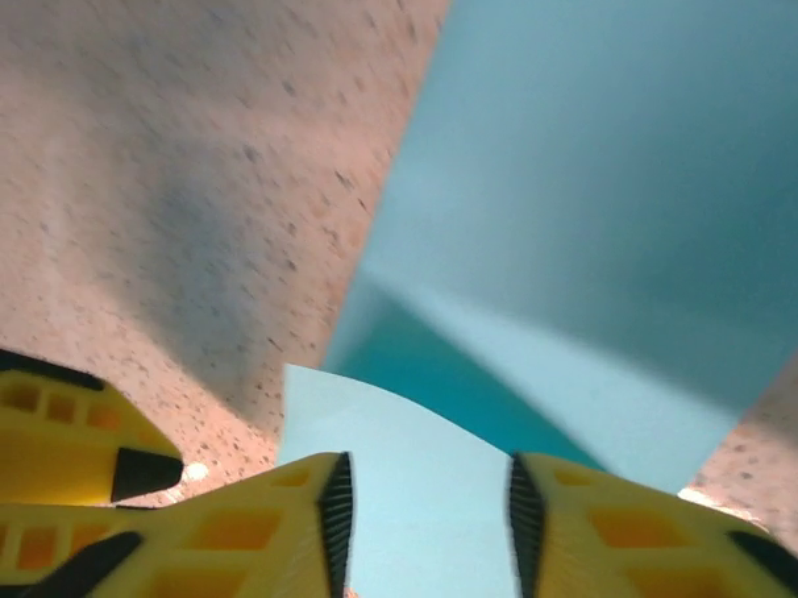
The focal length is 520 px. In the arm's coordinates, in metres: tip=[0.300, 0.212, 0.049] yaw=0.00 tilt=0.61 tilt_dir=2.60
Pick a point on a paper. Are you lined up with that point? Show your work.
Paper: pixel (619, 163)
Spot straight below the gripper: (519, 398)
Offset right in the picture ≈ 0.022 m
Offset up in the picture ≈ 0.057 m
Picture right, in the arm's axes = (cos(yaw), sin(yaw)) = (cos(0.00), sin(0.00)) = (1.000, 0.000)
Picture up, in the arm's axes = (-sin(yaw), cos(yaw)) = (0.000, 1.000)
Move = offset right × picture right + offset up × picture up = 0.022 × (1.000, 0.000) + 0.057 × (0.000, 1.000) = (0.022, 0.057) m
Target = tip + move = (0.300, 0.212) + (0.022, 0.057) = (0.322, 0.269) m
Distance to move = √(0.022² + 0.057²) = 0.061 m
Lined up (within 0.02 m)? 0.061 ≥ 0.02, so no
